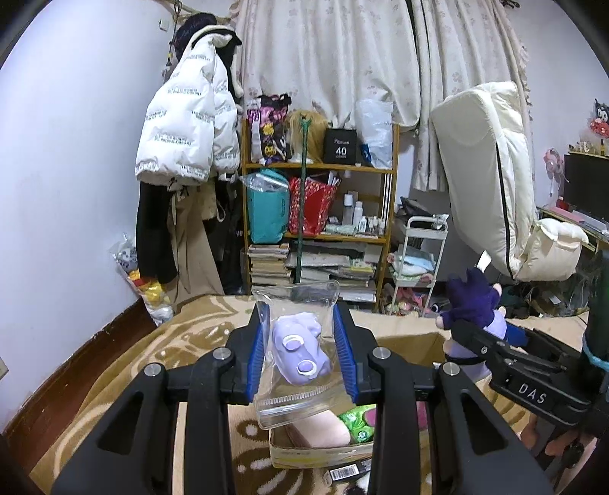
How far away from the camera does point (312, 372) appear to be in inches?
4.05

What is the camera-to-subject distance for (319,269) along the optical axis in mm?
1167

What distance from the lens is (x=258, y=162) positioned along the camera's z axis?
100.3 cm

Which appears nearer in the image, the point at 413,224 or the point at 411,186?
the point at 413,224

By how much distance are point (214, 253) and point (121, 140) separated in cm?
78.5

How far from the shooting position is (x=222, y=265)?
1.169 m

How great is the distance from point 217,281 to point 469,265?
5.136 ft

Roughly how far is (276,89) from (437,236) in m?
1.064

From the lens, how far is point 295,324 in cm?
11.0

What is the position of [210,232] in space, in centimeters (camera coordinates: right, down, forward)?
(-45.3, -8.2, 111.4)

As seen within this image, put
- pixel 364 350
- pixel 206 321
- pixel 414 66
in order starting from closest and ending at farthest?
pixel 364 350 < pixel 206 321 < pixel 414 66

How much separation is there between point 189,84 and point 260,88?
0.511 m

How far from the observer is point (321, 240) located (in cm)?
113.2

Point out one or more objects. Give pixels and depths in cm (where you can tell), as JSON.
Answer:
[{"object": "patterned brown blanket", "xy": [114, 381]}, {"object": "single lavender soft toy", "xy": [301, 352], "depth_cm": 10.5}]

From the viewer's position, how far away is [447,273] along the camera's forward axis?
1.346 meters

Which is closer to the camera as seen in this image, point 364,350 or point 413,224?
point 364,350

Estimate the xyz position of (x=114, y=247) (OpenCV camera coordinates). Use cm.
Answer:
(-87.9, -0.5, 85.0)

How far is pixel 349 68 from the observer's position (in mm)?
925
